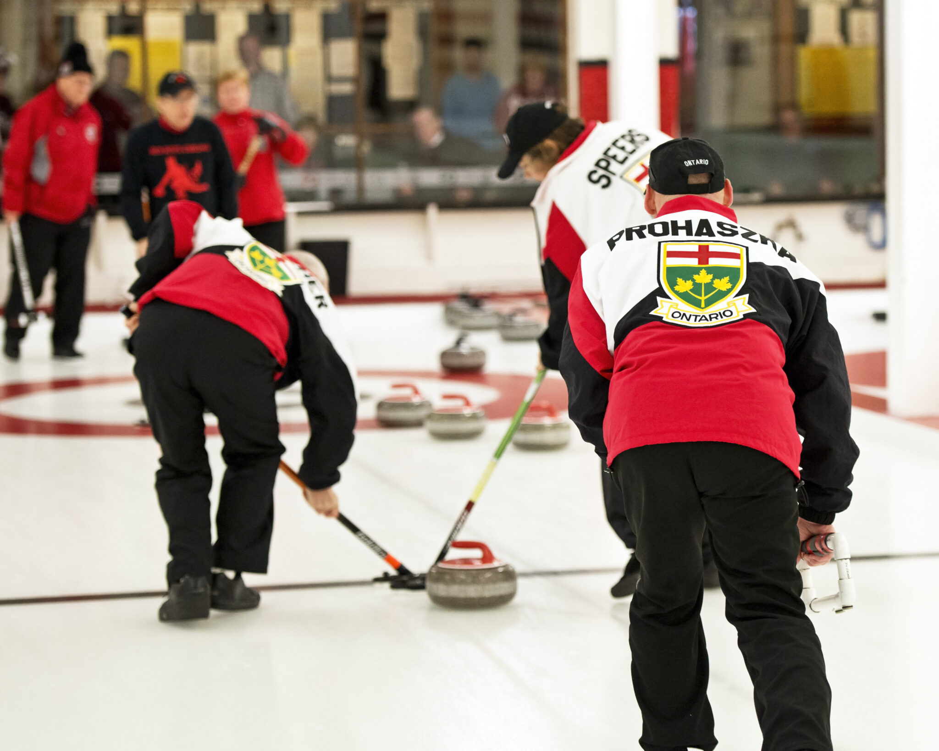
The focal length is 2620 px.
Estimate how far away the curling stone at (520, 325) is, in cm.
1790.6
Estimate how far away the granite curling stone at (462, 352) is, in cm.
1477.3
